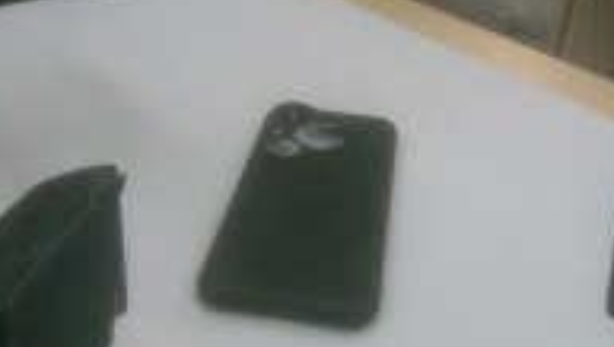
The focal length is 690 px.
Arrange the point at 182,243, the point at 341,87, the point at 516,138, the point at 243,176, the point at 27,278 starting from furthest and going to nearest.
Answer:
the point at 341,87 > the point at 516,138 > the point at 243,176 > the point at 182,243 > the point at 27,278

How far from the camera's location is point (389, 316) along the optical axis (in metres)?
0.294

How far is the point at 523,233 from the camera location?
1.132ft

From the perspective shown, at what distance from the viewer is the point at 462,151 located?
0.407 metres

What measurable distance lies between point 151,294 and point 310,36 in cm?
29.0

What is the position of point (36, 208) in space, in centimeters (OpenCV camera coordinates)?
(-3.2, 0.4, 8.2)

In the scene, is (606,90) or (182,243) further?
(606,90)

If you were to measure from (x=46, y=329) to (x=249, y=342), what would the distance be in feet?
0.701

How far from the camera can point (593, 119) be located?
1.462ft

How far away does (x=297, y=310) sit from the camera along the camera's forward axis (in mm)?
289

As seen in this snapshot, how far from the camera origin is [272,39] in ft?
1.722

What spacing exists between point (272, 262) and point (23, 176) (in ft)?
0.499

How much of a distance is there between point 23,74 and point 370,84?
0.765 ft

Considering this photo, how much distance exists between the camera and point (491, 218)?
1.161 ft

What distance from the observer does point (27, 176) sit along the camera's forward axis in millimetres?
366

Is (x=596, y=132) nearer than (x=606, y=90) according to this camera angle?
Yes

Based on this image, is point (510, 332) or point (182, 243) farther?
point (182, 243)

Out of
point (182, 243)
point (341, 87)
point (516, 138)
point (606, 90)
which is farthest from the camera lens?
point (606, 90)

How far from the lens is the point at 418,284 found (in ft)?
1.021

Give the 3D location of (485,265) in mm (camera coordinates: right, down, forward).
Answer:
(83, 43, 324)

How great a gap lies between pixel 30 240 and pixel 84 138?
339 mm

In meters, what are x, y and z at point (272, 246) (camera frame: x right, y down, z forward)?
(-0.016, 0.033, 0.316)

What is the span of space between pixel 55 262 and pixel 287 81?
0.404 m
